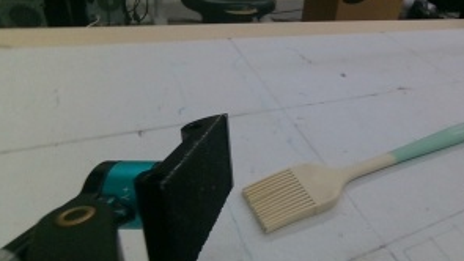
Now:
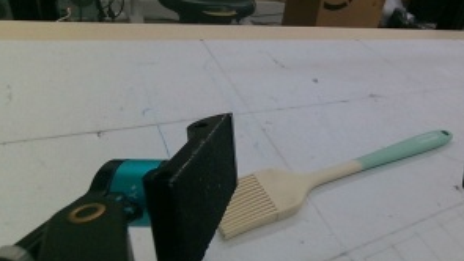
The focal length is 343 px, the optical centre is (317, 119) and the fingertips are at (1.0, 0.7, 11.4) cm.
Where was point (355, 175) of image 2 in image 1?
[389, 168]
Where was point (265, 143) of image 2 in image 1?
[298, 139]
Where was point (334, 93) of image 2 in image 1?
[363, 87]
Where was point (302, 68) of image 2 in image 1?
[329, 63]
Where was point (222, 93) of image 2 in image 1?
[253, 90]
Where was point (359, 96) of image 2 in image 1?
[388, 89]
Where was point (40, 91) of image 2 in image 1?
[82, 94]
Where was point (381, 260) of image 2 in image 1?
[420, 252]
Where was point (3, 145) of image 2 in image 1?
[56, 146]
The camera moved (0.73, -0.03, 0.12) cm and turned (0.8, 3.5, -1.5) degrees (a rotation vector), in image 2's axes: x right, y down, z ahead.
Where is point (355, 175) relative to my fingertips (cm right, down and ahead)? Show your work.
In image 1: (389, 168)
Lens distortion: small
With the camera's turn undone = (389, 168) rotated by (-0.8, -3.5, 1.5) degrees = (366, 174)
Parallax in x = 366 - 355 = 11 px
Pixels from centre = 366 - 317 = 49 px
Depth = (focal length * move right - pixels from centre * move ahead) / parallax = (343 * 0.73 - 49 * 0.12) / 11 = (250.39 - 5.88) / 11 = 244.51 / 11 = 22.2 cm
Right of the camera = (x - centre x) * depth / focal length = (355 - 317) * 22.2 / 343 = 2.5 cm
Down from the camera = (y - centre y) * depth / focal length = (175 - 119) * 22.2 / 343 = 3.6 cm
From the fingertips = (right, down, depth) - fingertips = (2.5, 3.6, 22.2) - (1.0, 0.7, 11.4) = (1.5, 2.9, 10.8) cm
Between the fingers? no
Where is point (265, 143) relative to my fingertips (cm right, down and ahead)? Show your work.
In image 1: (298, 139)
Lens distortion: small
With the camera's turn undone = (298, 139) rotated by (-0.8, -3.5, 1.5) degrees = (276, 143)
Parallax in x = 276 - 265 = 11 px
Pixels from centre = 276 - 317 = -41 px
Depth = (focal length * move right - pixels from centre * move ahead) / parallax = (343 * 0.73 - (-41) * 0.12) / 11 = (250.39 - (-4.92)) / 11 = 255.31 / 11 = 23.2 cm
Right of the camera = (x - centre x) * depth / focal length = (265 - 317) * 23.2 / 343 = -3.5 cm
Down from the camera = (y - centre y) * depth / focal length = (143 - 119) * 23.2 / 343 = 1.6 cm
From the fingertips = (right, down, depth) - fingertips = (-3.5, 1.6, 23.2) - (1.0, 0.7, 11.4) = (-4.5, 0.9, 11.8) cm
Between the fingers? no
